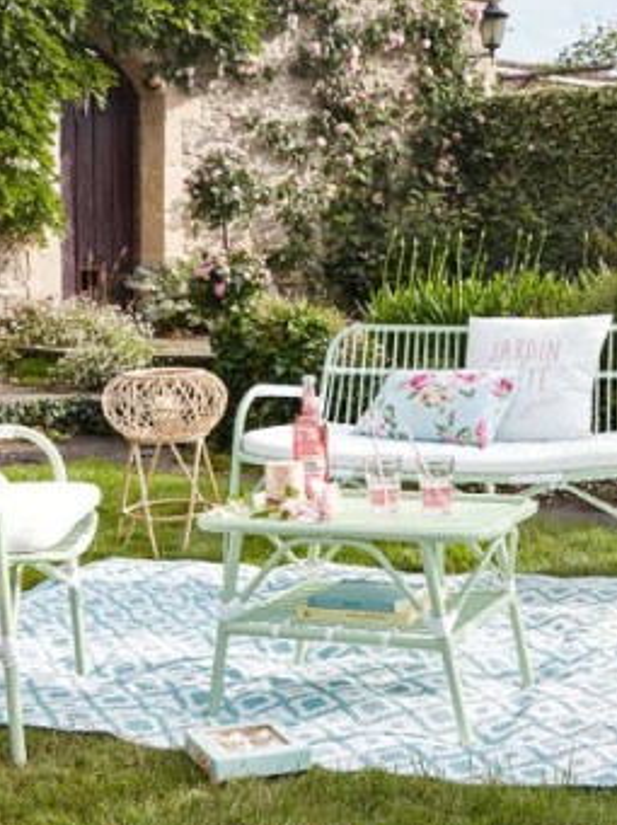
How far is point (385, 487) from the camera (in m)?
3.21
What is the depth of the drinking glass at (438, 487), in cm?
321.5
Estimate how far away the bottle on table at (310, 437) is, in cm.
334.2
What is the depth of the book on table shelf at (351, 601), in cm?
305.1
